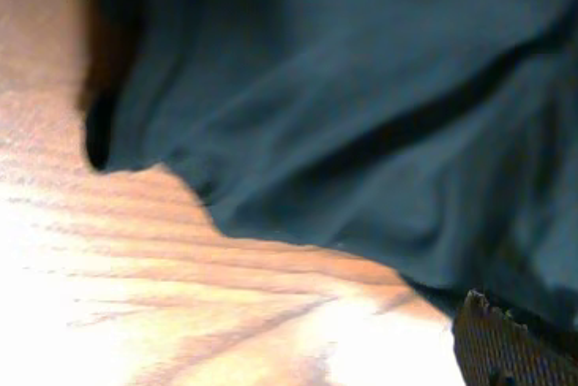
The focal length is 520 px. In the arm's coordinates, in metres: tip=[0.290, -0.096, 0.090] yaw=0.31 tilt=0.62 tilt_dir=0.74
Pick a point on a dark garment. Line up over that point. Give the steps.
Dark garment: pixel (395, 89)
Going straight down, the gripper lands at: (54, 183)
Gap right in the picture ≈ 0.172 m
Gap up in the picture ≈ 0.024 m
Picture right, in the arm's axes = (cos(yaw), sin(yaw)) = (cos(0.31), sin(0.31)) = (0.952, 0.305)
Picture up, in the arm's axes = (-sin(yaw), cos(yaw)) = (-0.305, 0.952)
Move = gap right * picture right + gap up * picture up = 0.172 * (0.952, 0.305) + 0.024 * (-0.305, 0.952) = (0.156, 0.075) m
New position = tip + move = (0.290, -0.096) + (0.156, 0.075) = (0.446, -0.021) m
Distance to move = sqrt(0.156^2 + 0.075^2) = 0.173 m
Lined up already (within 0.02 m)? 0.173 >= 0.02, so no
